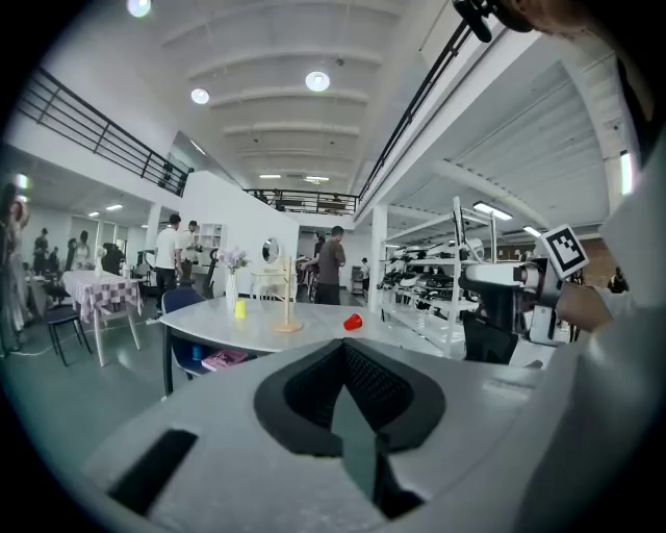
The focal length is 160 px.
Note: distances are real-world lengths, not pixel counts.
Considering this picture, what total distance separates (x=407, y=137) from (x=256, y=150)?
6873 mm

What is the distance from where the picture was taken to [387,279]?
2737mm

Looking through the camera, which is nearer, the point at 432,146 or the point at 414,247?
the point at 432,146

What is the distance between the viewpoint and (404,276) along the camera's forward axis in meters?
2.345

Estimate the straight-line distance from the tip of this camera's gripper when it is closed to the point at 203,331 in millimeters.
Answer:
730

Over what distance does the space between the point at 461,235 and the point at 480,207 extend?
1.860m

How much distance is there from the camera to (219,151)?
4461mm

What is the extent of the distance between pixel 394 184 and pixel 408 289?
5.461 ft

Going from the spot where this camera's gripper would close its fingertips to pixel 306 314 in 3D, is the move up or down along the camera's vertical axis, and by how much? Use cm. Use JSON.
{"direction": "down", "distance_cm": 26.4}

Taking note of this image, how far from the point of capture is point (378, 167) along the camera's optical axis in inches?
141.75

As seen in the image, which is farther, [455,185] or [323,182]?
[323,182]

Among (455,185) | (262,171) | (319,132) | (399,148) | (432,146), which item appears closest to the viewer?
(432,146)

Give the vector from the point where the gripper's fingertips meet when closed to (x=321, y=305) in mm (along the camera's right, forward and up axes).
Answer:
(-130, 1046, -267)

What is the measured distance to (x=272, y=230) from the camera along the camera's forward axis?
12.658 feet

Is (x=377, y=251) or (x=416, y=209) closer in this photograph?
(x=377, y=251)

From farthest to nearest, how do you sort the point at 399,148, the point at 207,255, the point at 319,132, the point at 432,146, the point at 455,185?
the point at 319,132 → the point at 207,255 → the point at 455,185 → the point at 399,148 → the point at 432,146

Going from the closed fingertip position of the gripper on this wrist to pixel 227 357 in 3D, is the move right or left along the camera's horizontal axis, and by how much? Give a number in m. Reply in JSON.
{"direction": "left", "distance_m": 0.644}

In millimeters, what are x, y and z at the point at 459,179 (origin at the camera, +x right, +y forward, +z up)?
(1823, 1836, 1249)

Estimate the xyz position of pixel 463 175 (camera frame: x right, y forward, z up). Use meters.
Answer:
(1.893, 1.799, 1.316)

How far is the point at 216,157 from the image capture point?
446.8cm

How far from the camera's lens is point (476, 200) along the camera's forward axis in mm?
2639

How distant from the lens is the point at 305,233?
5717 millimetres

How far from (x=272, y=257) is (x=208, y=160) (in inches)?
200.43

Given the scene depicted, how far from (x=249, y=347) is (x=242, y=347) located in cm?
2.5

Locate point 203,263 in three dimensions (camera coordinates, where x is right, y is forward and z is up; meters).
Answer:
(-3.511, 3.404, -0.023)

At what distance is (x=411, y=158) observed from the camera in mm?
1716

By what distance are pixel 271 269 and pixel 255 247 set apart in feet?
3.391
